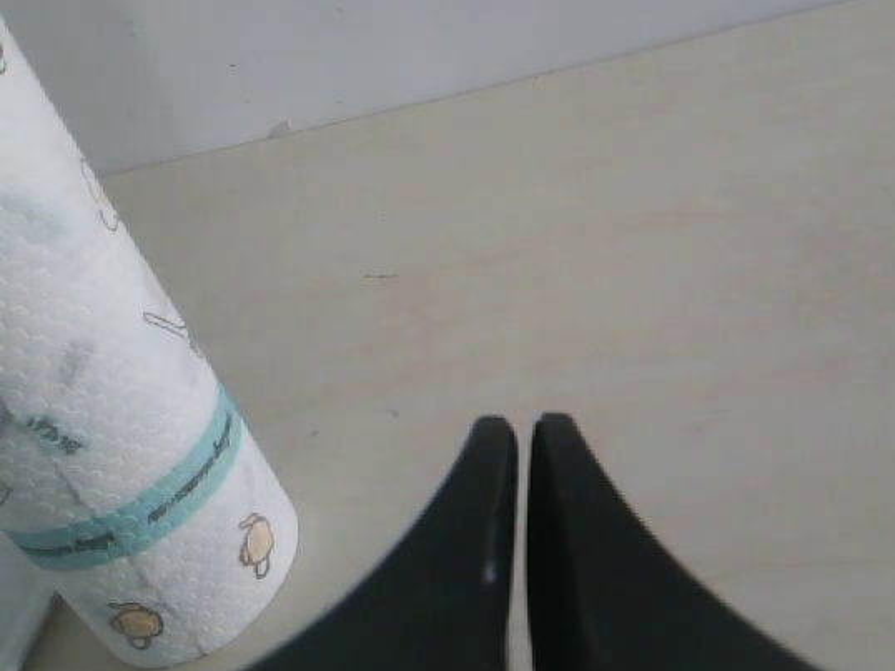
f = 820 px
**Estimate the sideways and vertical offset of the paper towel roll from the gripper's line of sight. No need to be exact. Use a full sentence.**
The sideways and vertical offset from the gripper's axis to the paper towel roll is 12 cm to the left and 10 cm down.

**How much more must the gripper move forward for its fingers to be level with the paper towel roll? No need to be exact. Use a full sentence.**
Only counting the approach direction, the paper towel roll is forward of the fingertip plane by 13 cm.

